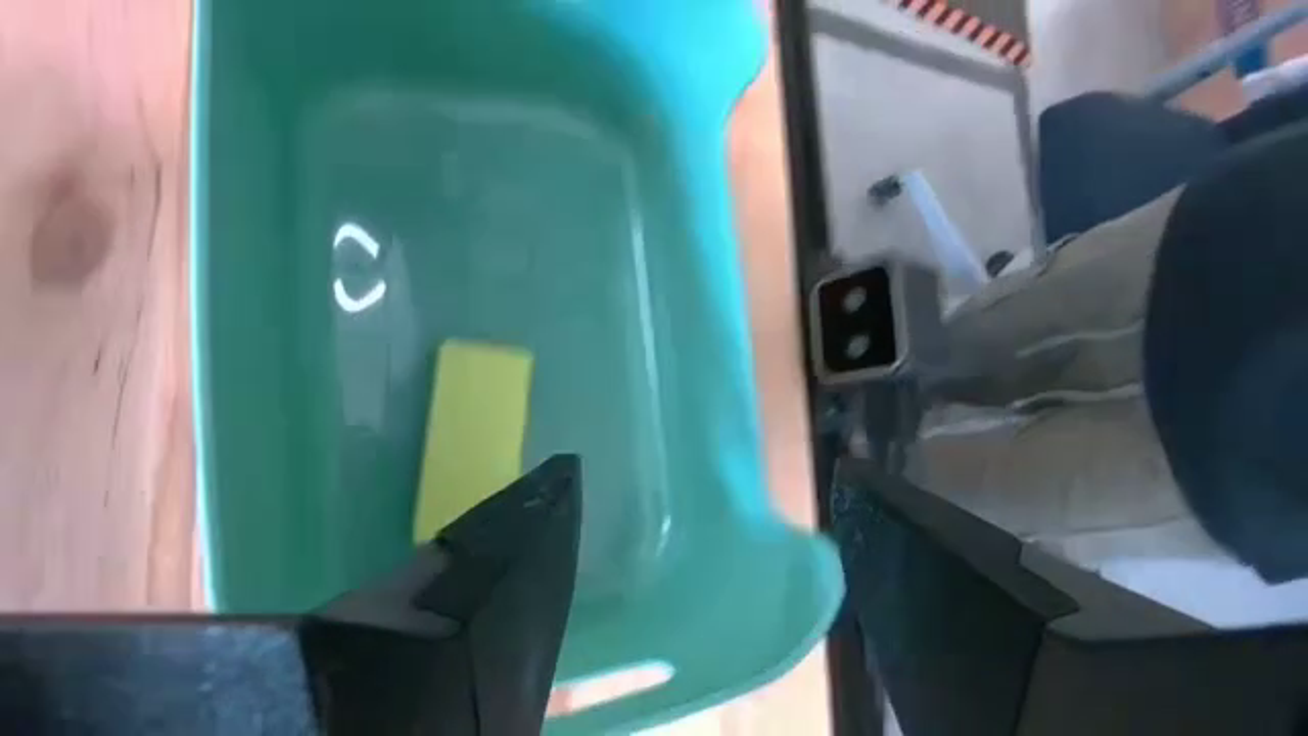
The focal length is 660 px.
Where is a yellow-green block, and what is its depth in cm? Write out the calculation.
Position in the image: (471, 438)
Endpoints: (426, 438), (521, 451)
Span in pixels = sqrt((521 - 426)^2 + (451 - 438)^2) = 96 px
Real span: about 2.9 cm
Depth = focal length * real span / span in pixels = 660 * 2.9 / 96 = 19.9 cm
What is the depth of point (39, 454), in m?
0.170
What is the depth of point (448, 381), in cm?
20.2
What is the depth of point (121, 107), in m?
0.190
